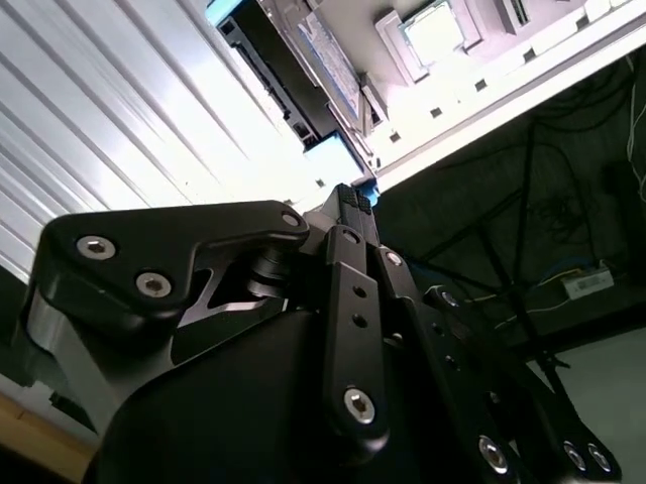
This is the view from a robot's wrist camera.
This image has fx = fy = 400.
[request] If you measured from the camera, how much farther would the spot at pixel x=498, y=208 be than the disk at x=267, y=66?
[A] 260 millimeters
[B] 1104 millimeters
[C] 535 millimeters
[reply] B
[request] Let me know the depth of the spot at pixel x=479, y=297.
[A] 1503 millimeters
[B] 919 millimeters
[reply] A
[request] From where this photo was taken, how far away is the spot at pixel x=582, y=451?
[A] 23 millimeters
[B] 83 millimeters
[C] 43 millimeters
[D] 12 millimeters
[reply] B
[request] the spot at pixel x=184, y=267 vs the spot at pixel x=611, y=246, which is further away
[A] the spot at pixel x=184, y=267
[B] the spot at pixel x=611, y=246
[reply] B
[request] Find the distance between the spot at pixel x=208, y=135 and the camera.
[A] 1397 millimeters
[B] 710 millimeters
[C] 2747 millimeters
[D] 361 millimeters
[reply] D
